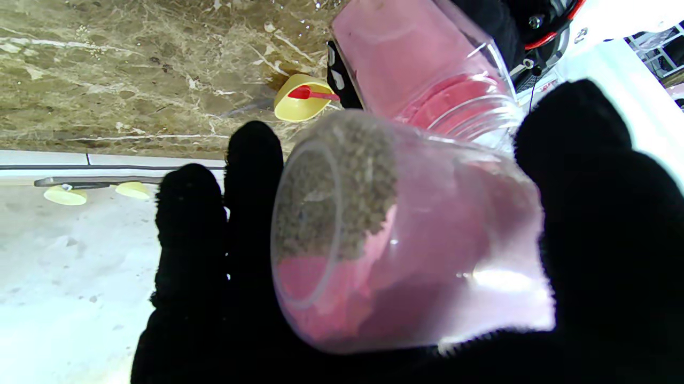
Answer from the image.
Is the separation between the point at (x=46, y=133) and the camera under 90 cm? yes
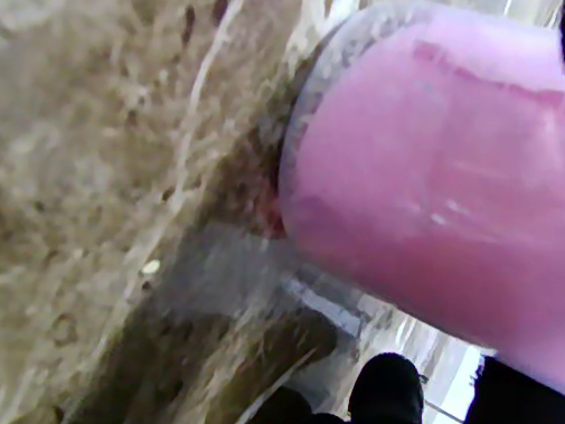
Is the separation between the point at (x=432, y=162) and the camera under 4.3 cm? no
